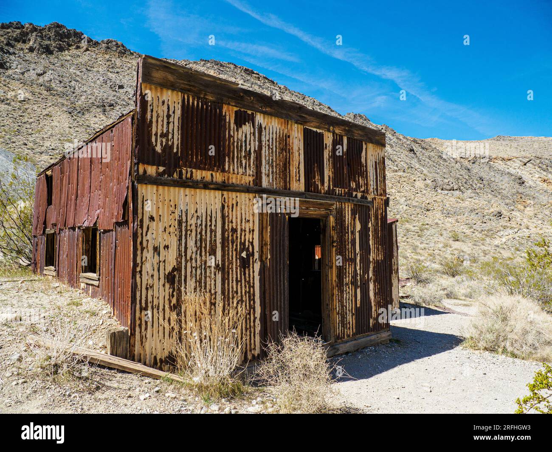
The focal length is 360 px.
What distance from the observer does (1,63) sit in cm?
3506

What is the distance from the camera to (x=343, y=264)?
8.36 m

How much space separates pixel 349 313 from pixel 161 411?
16.6ft

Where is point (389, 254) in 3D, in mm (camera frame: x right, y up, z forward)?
(3056, -765, 9742)

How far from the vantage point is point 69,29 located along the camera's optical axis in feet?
150

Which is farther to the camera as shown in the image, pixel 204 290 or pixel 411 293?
pixel 411 293

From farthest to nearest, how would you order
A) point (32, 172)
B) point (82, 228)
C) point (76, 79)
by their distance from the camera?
point (76, 79), point (32, 172), point (82, 228)

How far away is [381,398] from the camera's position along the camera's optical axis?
5.90 m

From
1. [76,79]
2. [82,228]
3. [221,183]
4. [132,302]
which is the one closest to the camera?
[132,302]

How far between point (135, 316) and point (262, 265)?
2.46m

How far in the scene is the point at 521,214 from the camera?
38125mm

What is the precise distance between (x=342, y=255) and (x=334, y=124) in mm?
3095

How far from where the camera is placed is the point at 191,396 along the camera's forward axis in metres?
4.88

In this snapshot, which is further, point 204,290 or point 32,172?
point 32,172

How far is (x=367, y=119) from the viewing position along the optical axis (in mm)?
51969

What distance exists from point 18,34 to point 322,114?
49.1m

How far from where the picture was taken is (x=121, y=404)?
4.38 meters

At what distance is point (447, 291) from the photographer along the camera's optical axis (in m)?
18.2

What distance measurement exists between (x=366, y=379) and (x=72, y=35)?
54.7 metres

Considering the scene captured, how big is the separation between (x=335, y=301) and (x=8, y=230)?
1489cm

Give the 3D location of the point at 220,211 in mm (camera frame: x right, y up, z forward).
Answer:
(-978, 245, 6344)

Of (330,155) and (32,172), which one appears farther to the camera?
(32,172)

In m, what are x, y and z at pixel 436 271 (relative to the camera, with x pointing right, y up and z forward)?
(9.83, -2.78, 22.14)
